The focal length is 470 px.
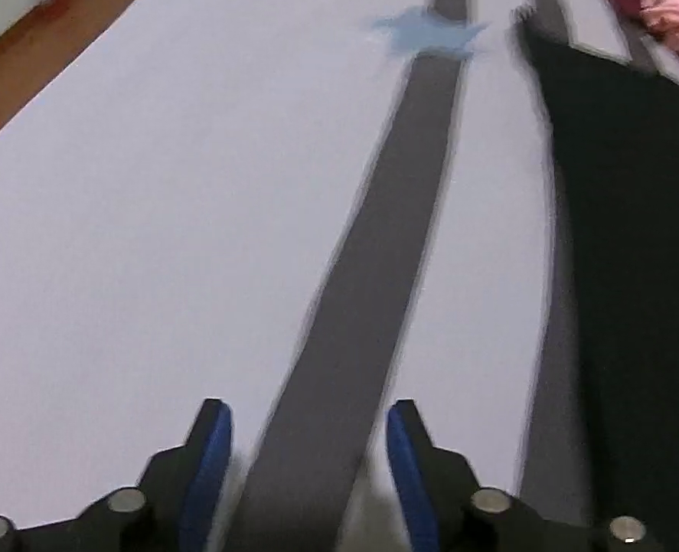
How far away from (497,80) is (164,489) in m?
0.334

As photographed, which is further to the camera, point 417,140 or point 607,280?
point 417,140

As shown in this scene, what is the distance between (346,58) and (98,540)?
33.6 centimetres

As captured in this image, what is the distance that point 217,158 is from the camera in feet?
0.875

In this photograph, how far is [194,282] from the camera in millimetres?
222

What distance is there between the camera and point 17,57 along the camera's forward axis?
1193 millimetres

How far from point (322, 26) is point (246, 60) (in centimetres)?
7.7

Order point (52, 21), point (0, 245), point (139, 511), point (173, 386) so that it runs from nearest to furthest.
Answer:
point (139, 511) → point (173, 386) → point (0, 245) → point (52, 21)

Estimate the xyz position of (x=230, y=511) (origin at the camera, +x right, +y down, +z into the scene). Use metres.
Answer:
(-0.042, 0.093, 0.166)

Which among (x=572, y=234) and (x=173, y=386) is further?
(x=572, y=234)

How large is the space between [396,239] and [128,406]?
5.98 inches

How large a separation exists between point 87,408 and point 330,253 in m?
0.138

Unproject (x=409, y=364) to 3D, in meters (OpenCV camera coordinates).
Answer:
(0.031, 0.038, 0.200)

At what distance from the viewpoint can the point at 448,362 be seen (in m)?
0.200

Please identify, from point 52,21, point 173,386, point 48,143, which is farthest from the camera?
point 52,21

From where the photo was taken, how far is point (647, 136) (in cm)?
27.4

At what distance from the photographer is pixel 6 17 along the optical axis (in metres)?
1.162

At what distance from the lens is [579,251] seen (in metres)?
0.230

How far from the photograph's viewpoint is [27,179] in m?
0.264

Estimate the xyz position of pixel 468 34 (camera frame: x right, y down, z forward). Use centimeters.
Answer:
(11.1, -20.3, 34.8)

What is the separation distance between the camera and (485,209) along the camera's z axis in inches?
9.71

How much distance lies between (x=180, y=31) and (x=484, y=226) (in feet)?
1.018
